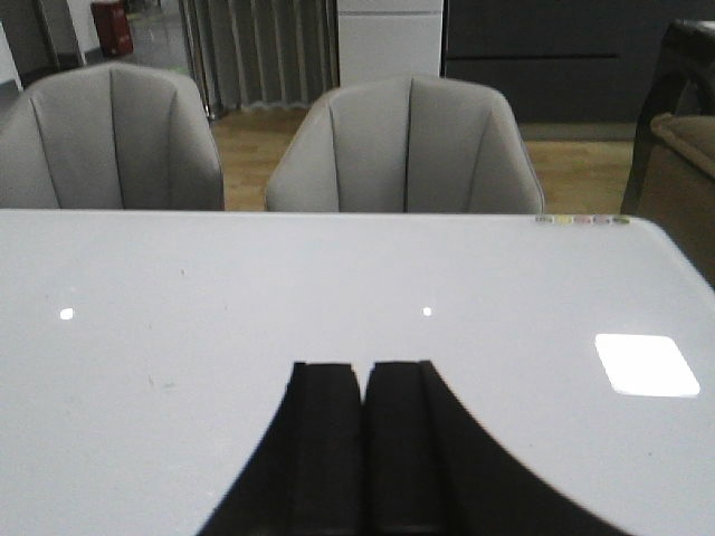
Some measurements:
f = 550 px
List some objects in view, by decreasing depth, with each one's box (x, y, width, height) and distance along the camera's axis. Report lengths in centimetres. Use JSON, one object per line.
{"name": "gray upholstered chair", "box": [0, 63, 223, 147], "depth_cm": 114.9}
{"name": "gray upholstered chair", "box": [267, 75, 277, 138], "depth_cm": 99.9}

